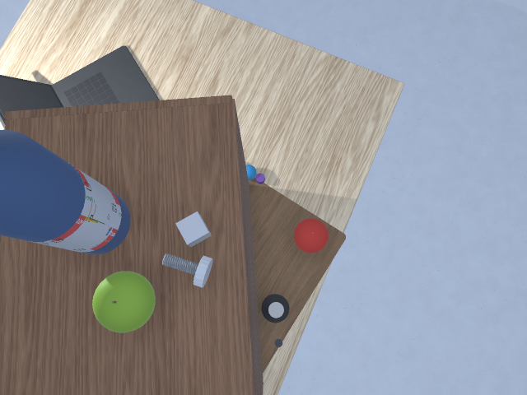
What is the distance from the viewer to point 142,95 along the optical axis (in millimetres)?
1215

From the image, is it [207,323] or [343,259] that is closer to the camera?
[207,323]

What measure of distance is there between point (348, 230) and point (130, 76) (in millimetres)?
1039

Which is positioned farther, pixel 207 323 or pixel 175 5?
pixel 175 5

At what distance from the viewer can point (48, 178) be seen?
0.382m

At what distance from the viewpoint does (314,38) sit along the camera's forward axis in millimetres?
2018

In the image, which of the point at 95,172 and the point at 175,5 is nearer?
the point at 95,172

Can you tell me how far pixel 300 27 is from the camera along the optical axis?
2030mm

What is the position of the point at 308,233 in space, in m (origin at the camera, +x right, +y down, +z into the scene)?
(0.105, 0.084, 1.071)

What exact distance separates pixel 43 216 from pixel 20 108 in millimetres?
817

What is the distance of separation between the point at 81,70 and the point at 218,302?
91.2cm

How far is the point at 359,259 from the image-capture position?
1.819 metres

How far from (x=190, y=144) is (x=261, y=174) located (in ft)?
1.753

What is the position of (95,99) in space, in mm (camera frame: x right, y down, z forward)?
(-445, -259, 1213)

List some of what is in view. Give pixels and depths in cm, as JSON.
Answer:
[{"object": "block", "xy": [193, 229], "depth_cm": 57.5}, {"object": "bolt", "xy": [191, 267], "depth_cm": 57.2}]

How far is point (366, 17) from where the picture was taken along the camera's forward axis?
2037mm

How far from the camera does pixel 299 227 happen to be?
1088 mm

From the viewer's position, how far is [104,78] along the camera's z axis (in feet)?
4.023
